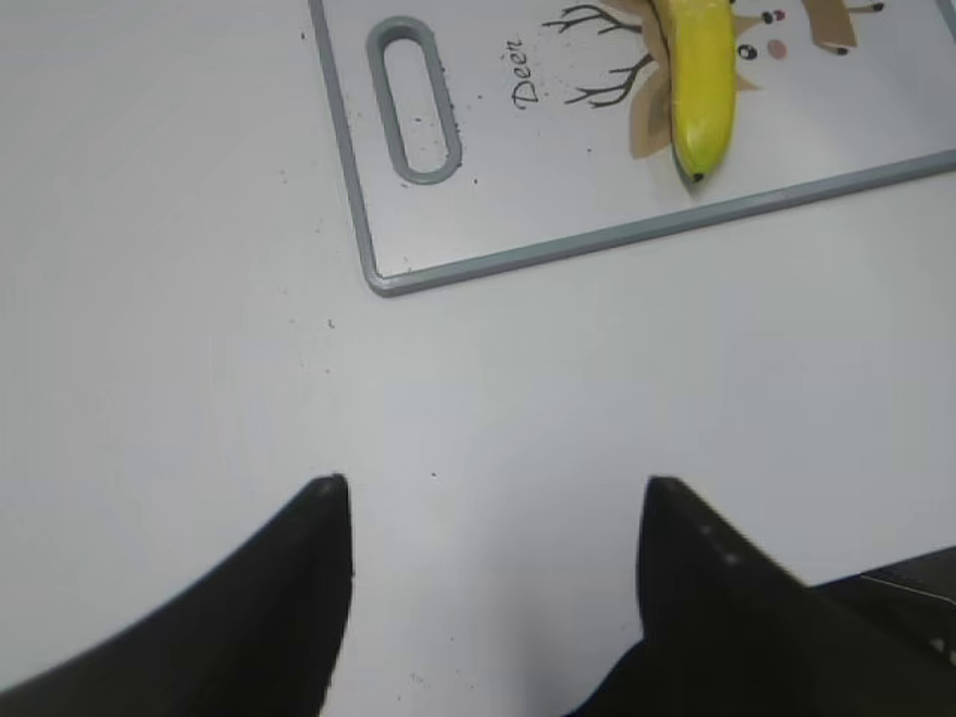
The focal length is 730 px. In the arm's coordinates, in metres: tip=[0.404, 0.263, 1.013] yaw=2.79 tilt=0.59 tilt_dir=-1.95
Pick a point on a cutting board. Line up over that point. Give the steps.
Cutting board: pixel (502, 126)
Where the gripper would land: (477, 518)
Error right in the image ~ 0.012 m
Error up in the image ~ 0.212 m
Image right, in the arm's axes = (cos(yaw), sin(yaw)) = (cos(2.79), sin(2.79)) = (-0.939, 0.344)
Image up, in the arm's axes = (-sin(yaw), cos(yaw)) = (-0.344, -0.939)
Move = error right * image right + error up * image up = 0.012 * (-0.939, 0.344) + 0.212 * (-0.344, -0.939) = (-0.084, -0.195) m
Target = tip + move = (0.404, 0.263) + (-0.084, -0.195) = (0.320, 0.068) m
Length of the move = sqrt((-0.084)**2 + (-0.195)**2) = 0.212 m
Lined up before moving (within 0.02 m)? 0.212 >= 0.02, so no
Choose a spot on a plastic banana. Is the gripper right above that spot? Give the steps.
Plastic banana: pixel (698, 26)
Where the gripper would land: (477, 518)
Error right in the image ~ 0.110 m
Error up in the image ~ 0.248 m
Image right, in the arm's axes = (cos(yaw), sin(yaw)) = (cos(2.79), sin(2.79)) = (-0.939, 0.344)
Image up, in the arm's axes = (-sin(yaw), cos(yaw)) = (-0.344, -0.939)
Move = error right * image right + error up * image up = 0.110 * (-0.939, 0.344) + 0.248 * (-0.344, -0.939) = (-0.189, -0.195) m
Target = tip + move = (0.404, 0.263) + (-0.189, -0.195) = (0.215, 0.068) m
Length of the move = sqrt((-0.189)**2 + (-0.195)**2) = 0.272 m
Lined up (within 0.02 m)? 0.272 >= 0.02, so no
